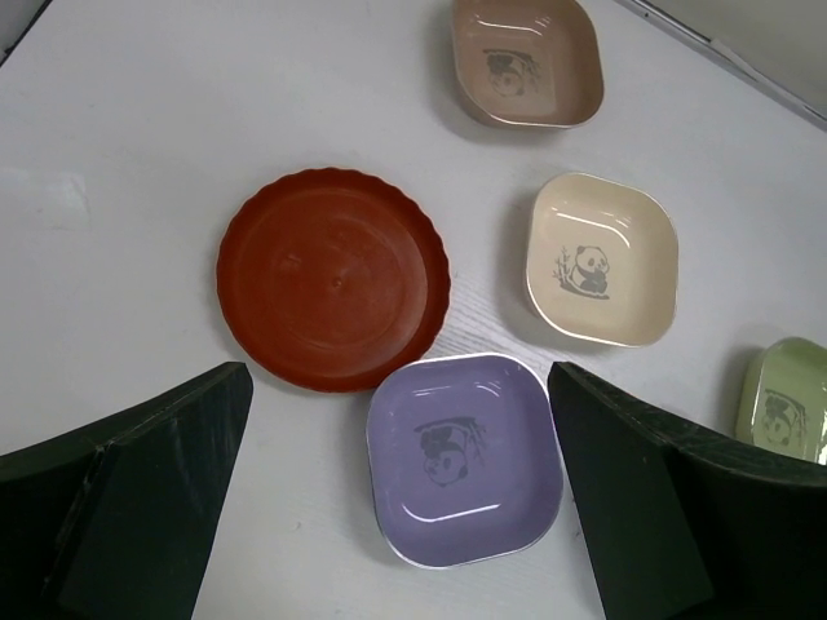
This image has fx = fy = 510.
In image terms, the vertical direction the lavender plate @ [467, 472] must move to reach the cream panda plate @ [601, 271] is up.
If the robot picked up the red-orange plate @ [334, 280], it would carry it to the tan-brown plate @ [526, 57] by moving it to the right in the frame.
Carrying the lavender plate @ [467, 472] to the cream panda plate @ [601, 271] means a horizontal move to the right in the frame.
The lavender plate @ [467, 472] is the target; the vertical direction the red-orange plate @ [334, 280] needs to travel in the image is down.
